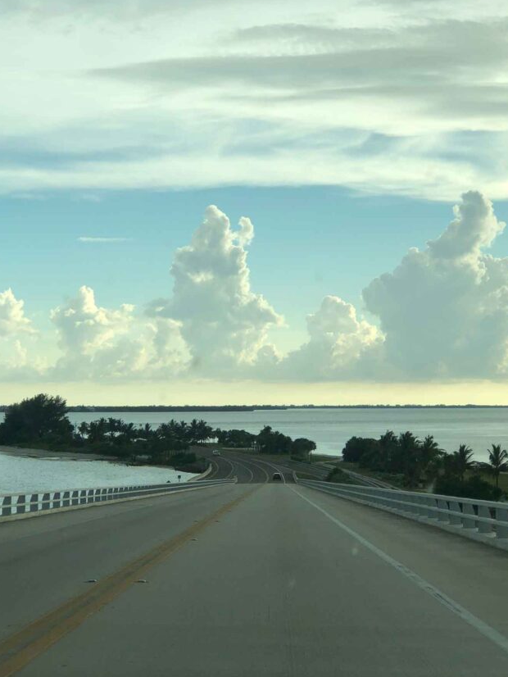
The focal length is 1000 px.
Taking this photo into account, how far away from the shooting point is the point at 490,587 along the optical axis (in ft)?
43.9

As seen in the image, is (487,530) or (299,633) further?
(487,530)

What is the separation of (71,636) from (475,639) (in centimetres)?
386

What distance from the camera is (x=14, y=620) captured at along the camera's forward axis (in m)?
10.4

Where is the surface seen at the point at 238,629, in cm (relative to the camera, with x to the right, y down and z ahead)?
(-16, 292, 997)

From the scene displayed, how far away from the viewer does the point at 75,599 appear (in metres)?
11.8

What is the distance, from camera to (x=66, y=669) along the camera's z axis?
8097 mm

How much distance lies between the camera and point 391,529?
2542 cm

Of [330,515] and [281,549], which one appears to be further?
[330,515]

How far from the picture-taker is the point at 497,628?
10.2m

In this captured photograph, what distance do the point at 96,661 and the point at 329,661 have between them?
6.52 ft

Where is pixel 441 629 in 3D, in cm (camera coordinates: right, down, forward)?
(188, 292, 1004)

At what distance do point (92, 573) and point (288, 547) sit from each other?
572cm

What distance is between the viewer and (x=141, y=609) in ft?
36.7

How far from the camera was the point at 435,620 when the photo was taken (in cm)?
1061

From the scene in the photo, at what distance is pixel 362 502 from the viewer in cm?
4448

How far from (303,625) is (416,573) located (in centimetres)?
503

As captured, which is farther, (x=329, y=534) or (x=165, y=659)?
(x=329, y=534)

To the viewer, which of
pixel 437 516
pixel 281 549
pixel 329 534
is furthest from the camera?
pixel 437 516

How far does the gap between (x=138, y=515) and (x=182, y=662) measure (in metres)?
23.3

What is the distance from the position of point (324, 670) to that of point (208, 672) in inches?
37.7

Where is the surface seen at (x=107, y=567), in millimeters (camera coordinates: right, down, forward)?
(-2255, 3537, 15318)

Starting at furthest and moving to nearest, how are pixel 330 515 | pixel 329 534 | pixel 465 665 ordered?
pixel 330 515 > pixel 329 534 > pixel 465 665
